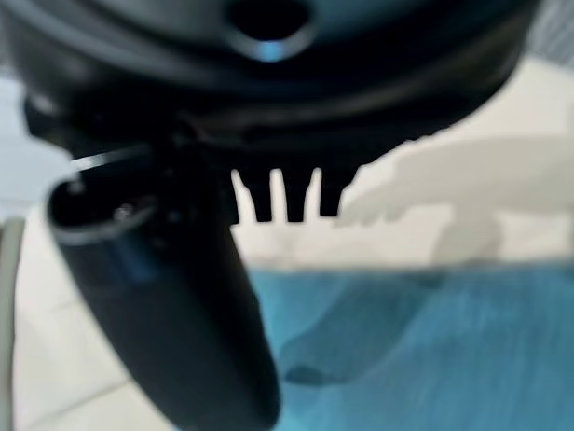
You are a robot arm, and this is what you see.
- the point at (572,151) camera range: 18.0 centimetres
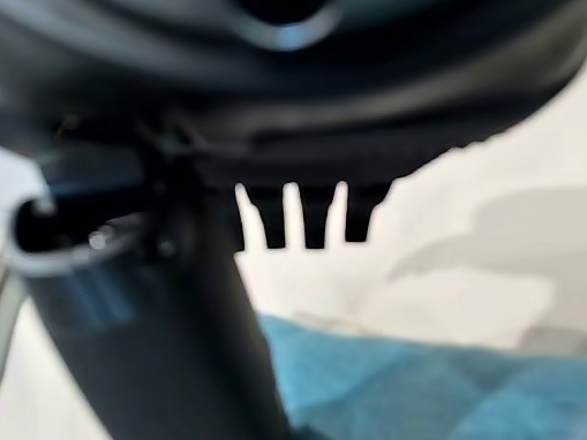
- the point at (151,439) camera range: 6.3 centimetres
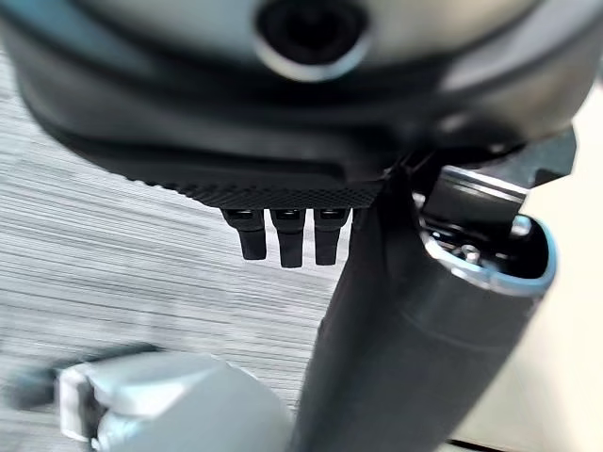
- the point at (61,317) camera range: 51.5 centimetres
